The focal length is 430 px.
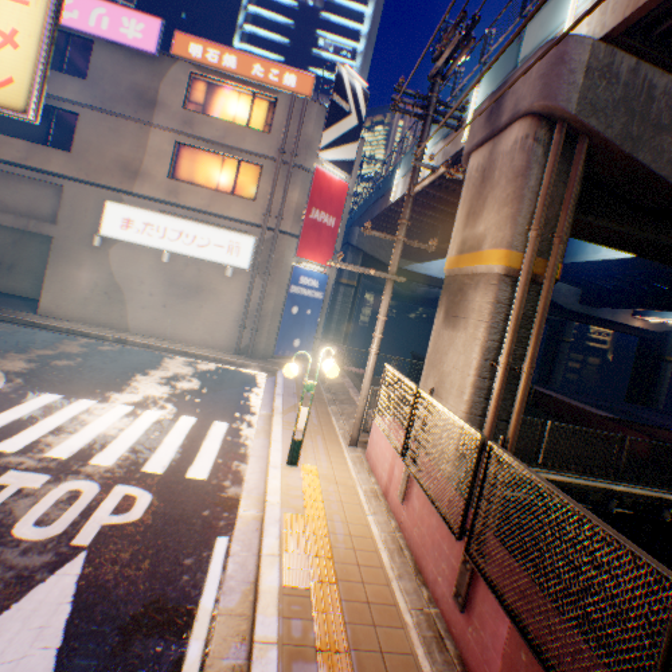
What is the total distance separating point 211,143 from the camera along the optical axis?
18.5 metres

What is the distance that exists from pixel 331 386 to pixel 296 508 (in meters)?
9.58

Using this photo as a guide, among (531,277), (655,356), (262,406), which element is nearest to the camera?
(531,277)

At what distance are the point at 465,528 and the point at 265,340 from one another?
15790mm

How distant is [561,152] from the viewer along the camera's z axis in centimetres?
837

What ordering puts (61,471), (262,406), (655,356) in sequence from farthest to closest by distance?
(655,356) > (262,406) > (61,471)

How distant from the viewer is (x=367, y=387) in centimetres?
1015

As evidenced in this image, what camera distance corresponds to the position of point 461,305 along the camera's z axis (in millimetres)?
9882

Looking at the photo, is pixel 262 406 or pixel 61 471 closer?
pixel 61 471

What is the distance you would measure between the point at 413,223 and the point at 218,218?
13.1 m

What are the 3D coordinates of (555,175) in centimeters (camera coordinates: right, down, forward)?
(451, -329, 840)

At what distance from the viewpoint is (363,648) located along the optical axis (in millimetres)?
4426

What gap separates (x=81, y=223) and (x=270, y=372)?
1000cm

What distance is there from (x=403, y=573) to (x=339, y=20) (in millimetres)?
53528

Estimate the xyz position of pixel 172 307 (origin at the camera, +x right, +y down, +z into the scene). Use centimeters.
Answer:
(-701, -130, 1905)

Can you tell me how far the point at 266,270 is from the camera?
18941mm

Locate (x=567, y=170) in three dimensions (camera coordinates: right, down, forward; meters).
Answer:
(4.78, -3.42, 8.42)

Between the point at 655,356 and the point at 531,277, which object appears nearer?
the point at 531,277

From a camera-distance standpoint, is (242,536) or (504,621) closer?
(504,621)

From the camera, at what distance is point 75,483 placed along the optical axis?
6.78m

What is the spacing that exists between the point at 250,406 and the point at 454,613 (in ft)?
28.7

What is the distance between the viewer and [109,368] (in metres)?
13.4

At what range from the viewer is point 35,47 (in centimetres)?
836
